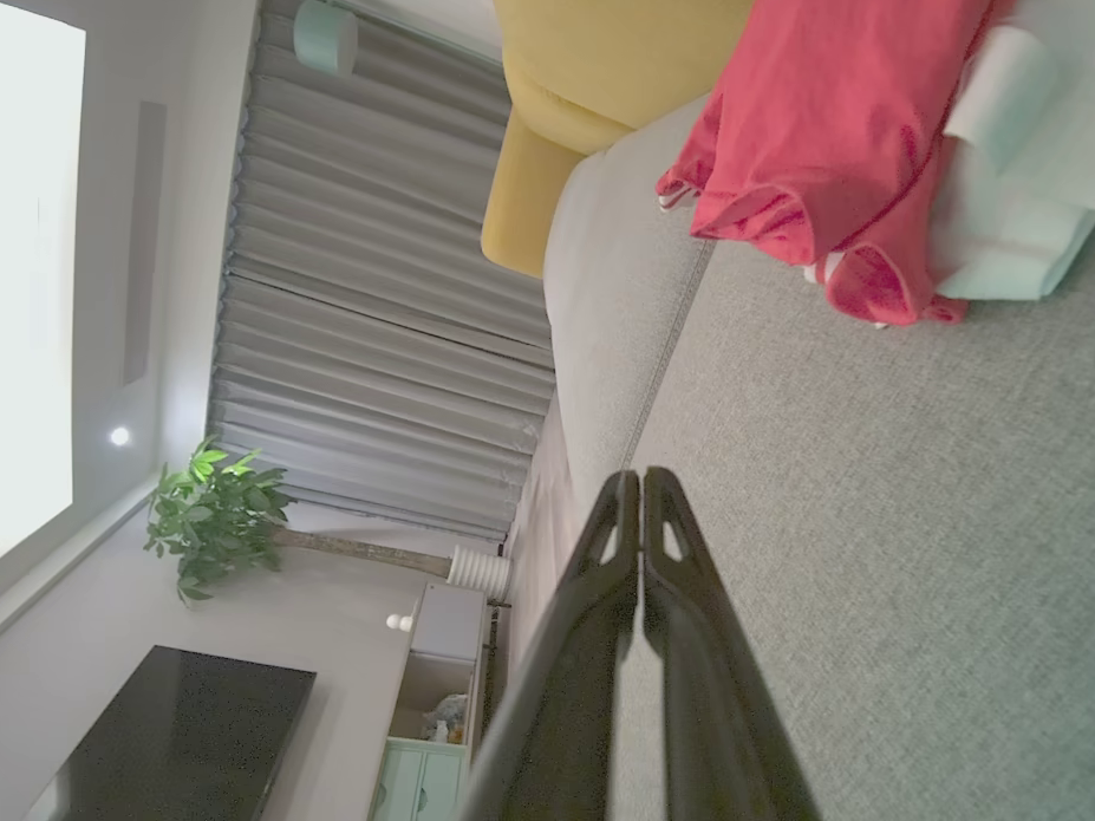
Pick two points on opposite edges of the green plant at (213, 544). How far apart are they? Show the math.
True span ≈ 77.1 cm
Opposite edges: (204, 600), (228, 455)
Apparent span = √((228 - 204)² + (600 - 455)²) = 147 px
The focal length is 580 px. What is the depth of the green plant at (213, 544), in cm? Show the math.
Distance = focal length × true span / apparent span = 580 × 77.1 / 147 = 304.2 cm
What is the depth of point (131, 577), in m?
2.86
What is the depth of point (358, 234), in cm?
332.2
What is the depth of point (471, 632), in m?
2.88
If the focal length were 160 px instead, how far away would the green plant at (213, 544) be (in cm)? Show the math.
Distance = focal length × true span / apparent span = 160 × 77.1 / 147 = 83.9 cm
